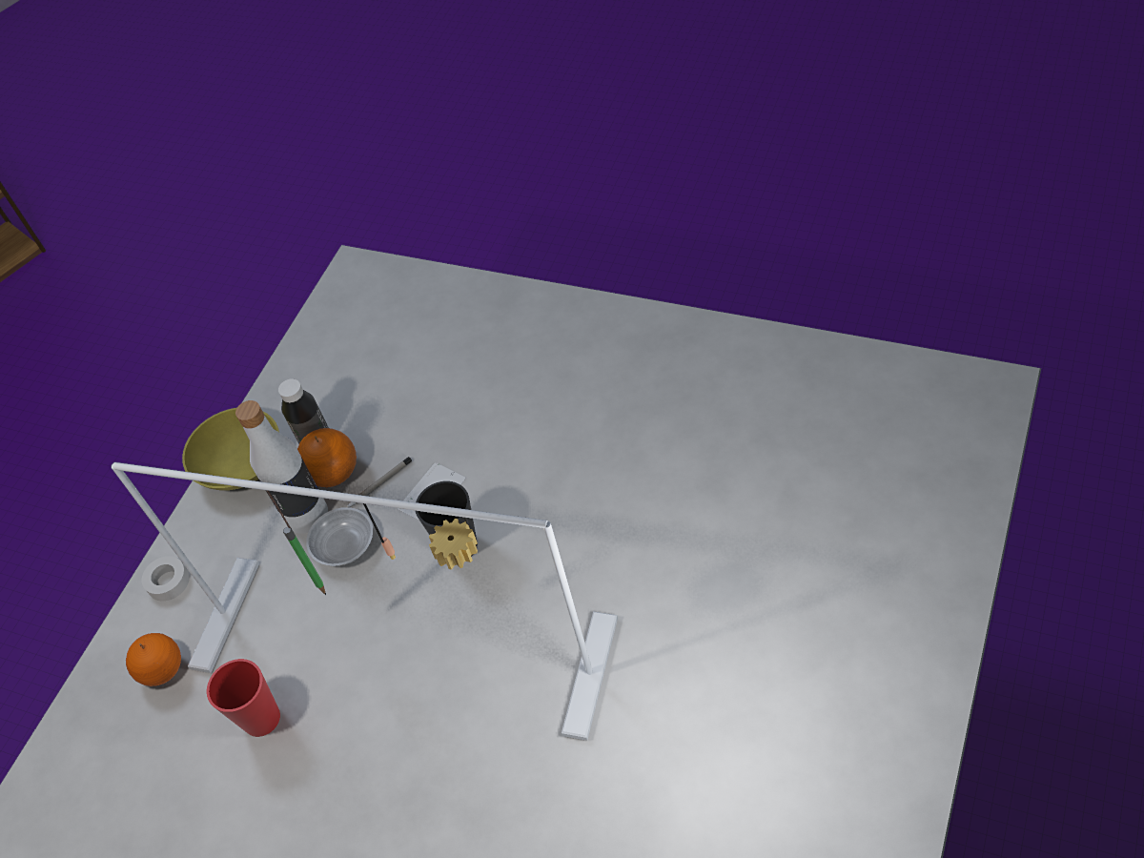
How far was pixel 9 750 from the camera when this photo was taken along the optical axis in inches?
95.07

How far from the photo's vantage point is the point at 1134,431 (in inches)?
97.88

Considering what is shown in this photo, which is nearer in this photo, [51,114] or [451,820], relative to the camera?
[451,820]

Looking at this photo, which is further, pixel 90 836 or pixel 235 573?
pixel 235 573

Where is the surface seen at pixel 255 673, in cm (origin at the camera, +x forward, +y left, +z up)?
(148.7, 37.3, -28.8)

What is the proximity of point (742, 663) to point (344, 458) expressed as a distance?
23.27 inches

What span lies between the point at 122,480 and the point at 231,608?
0.303m

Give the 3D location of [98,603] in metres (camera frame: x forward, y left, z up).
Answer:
(2.590, 0.970, -0.358)

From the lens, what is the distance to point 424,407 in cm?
178.8

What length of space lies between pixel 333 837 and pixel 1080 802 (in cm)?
128.9

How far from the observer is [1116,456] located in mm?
2458

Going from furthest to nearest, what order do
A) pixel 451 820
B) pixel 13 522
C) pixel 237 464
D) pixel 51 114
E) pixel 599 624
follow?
1. pixel 51 114
2. pixel 13 522
3. pixel 237 464
4. pixel 599 624
5. pixel 451 820

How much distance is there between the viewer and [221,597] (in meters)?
1.630

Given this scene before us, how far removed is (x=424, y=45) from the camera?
3.588 m

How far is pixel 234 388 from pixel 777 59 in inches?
64.51

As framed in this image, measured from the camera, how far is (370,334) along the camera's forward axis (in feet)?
6.199

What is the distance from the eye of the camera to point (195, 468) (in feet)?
5.739
